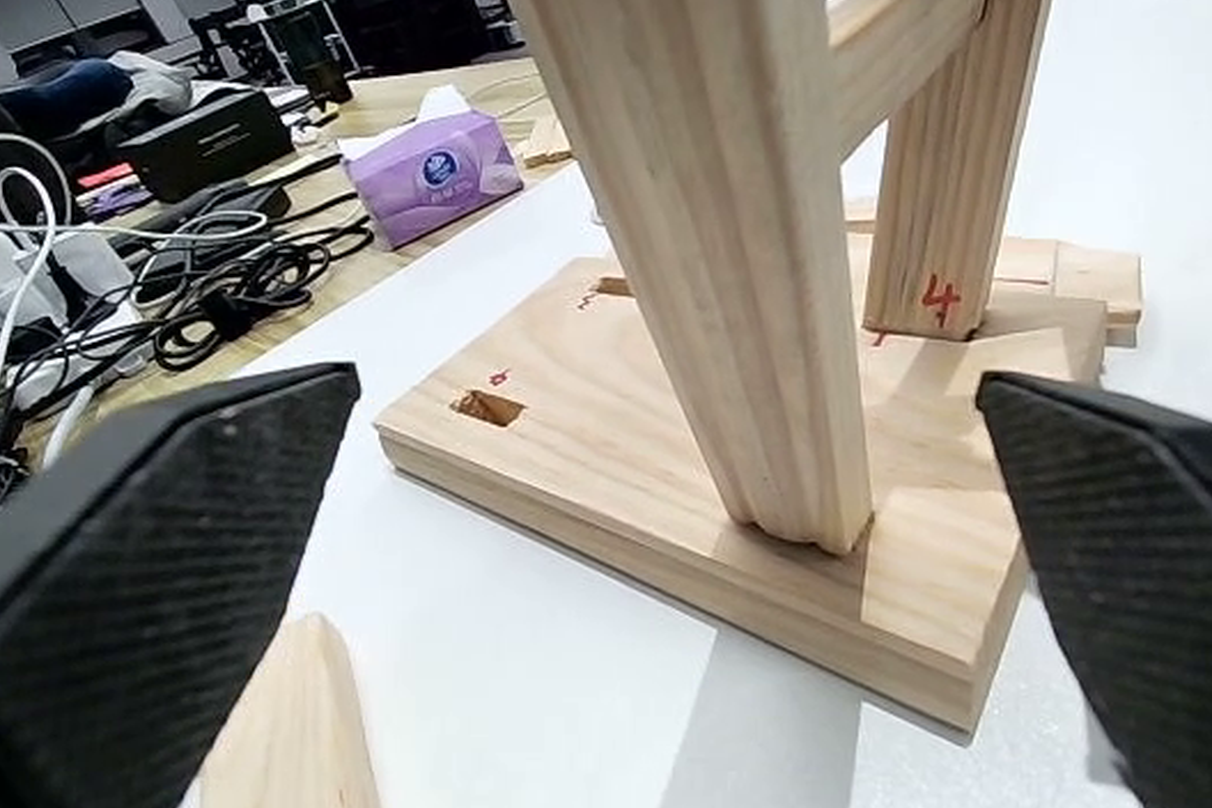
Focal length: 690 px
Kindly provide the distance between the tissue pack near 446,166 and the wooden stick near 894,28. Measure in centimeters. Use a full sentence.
distance from the tissue pack near 446,166 to the wooden stick near 894,28 is roughly 46.8 cm
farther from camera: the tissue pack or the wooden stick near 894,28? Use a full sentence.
Depth comparison of the tissue pack and the wooden stick near 894,28: the farther is the tissue pack.
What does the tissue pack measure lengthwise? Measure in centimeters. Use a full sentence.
At full length, the tissue pack measures close to 11.5 cm.
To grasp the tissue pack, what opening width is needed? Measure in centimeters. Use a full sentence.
The real-world width of the tissue pack is close to 8.0 cm.
